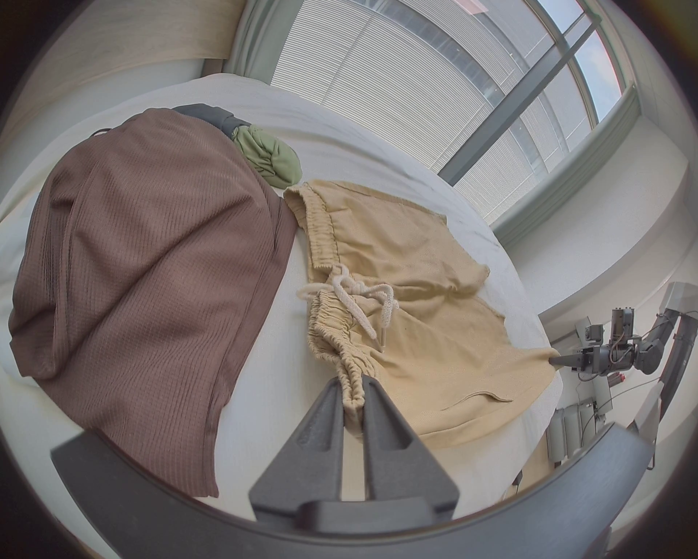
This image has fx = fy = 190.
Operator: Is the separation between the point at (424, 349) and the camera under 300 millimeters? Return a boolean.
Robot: true
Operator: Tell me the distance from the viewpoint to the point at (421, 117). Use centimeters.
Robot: About 94.0 centimeters from the camera.
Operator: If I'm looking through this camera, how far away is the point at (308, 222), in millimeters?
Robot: It's roughly 200 millimeters from the lens.
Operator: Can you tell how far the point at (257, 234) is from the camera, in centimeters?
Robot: 16.3 centimeters, roughly.
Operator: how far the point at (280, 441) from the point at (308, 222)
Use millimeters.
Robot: My estimate is 203 millimeters.
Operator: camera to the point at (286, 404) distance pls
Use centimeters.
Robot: Maybe 12.1 centimeters.
